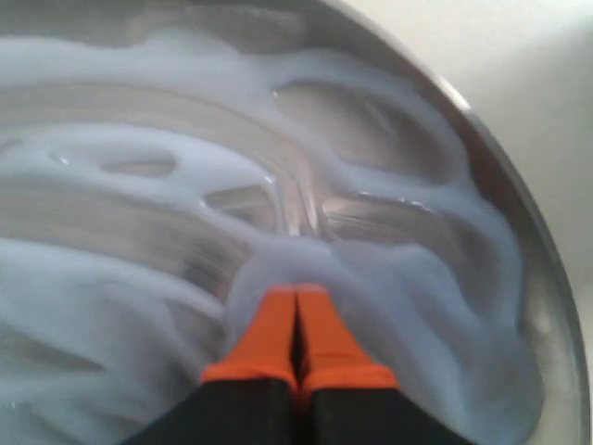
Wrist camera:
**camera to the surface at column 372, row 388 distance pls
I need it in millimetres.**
Around 75 millimeters.

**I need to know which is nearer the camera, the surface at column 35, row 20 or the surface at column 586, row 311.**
The closer one is the surface at column 35, row 20.

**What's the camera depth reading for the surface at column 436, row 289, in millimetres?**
I'd say 127 millimeters.

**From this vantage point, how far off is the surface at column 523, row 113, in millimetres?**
It's about 134 millimeters away.

